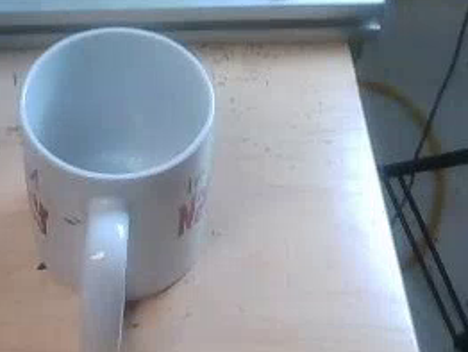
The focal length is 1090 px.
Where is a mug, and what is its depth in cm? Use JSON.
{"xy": [118, 145], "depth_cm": 51.5}
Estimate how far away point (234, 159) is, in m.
0.544
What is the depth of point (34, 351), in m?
0.471
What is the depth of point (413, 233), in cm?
135.1
